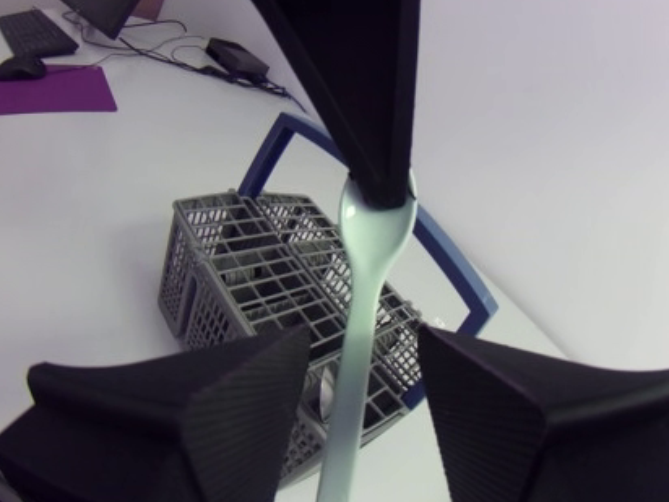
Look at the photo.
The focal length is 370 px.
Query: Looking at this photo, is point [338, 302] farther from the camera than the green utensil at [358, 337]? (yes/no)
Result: Yes
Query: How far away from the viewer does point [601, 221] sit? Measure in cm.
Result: 56.7 cm
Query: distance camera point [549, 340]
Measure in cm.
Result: 64.5 cm
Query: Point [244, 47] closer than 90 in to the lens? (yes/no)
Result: Yes
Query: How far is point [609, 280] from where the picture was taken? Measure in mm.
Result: 569 mm
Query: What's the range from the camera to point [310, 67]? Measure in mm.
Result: 115 mm
